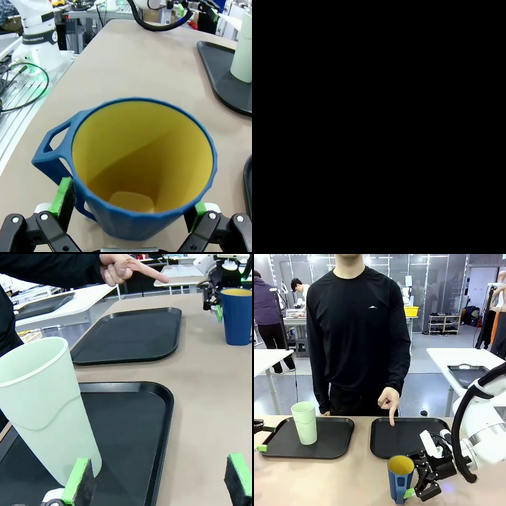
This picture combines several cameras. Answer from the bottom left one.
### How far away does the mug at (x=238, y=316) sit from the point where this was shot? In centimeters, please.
approximately 44.6 centimeters

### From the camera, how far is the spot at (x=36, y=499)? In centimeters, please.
approximately 25.9 centimeters

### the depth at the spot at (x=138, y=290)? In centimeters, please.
approximately 441.6 centimeters

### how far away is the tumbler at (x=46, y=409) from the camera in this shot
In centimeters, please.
approximately 19.5 centimeters

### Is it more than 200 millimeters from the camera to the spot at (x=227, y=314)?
yes

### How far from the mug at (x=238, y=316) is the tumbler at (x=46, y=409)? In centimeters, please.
approximately 41.8 centimeters

